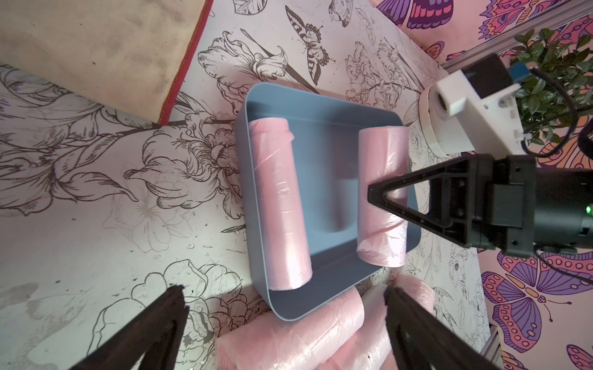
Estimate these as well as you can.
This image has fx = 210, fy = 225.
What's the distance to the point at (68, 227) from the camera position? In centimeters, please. 12.7cm
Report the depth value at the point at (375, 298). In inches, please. 9.9in
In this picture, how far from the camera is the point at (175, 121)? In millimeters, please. 170mm
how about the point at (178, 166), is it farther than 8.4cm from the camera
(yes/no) yes
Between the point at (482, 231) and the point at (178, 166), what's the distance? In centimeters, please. 23.7cm
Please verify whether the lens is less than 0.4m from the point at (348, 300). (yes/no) yes
